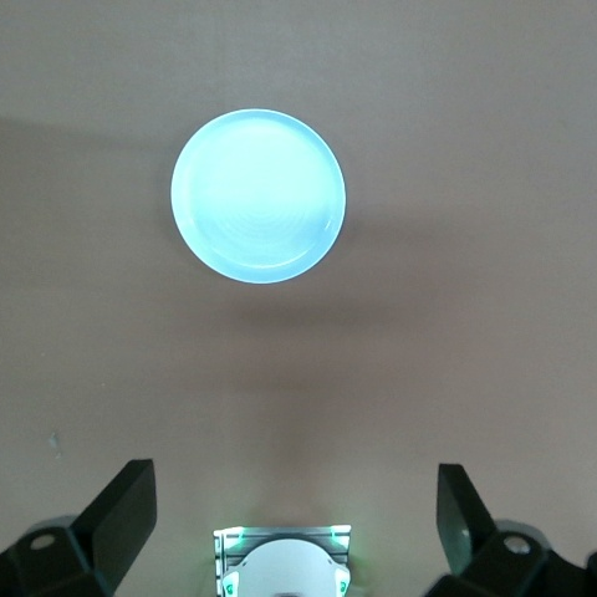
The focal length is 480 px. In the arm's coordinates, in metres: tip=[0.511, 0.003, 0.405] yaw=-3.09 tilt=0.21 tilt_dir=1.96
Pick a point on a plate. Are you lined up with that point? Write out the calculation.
Plate: pixel (259, 193)
Where the gripper would land: (293, 244)
Offset right in the picture ≈ -0.036 m
Offset up in the picture ≈ 0.058 m
Picture right, in the arm's axes = (cos(yaw), sin(yaw)) = (cos(-3.09), sin(-3.09)) = (-0.999, -0.052)
Picture up, in the arm's axes = (-sin(yaw), cos(yaw)) = (0.052, -0.999)
Move = offset right · picture right + offset up · picture up = -0.036 · (-0.999, -0.052) + 0.058 · (0.052, -0.999) = (0.039, -0.056) m
Target = tip + move = (0.511, 0.003) + (0.039, -0.056) = (0.550, -0.053) m
Distance to move = √(0.039² + (-0.056)²) = 0.068 m
Lined up (within 0.02 m)? 0.068 ≥ 0.02, so no
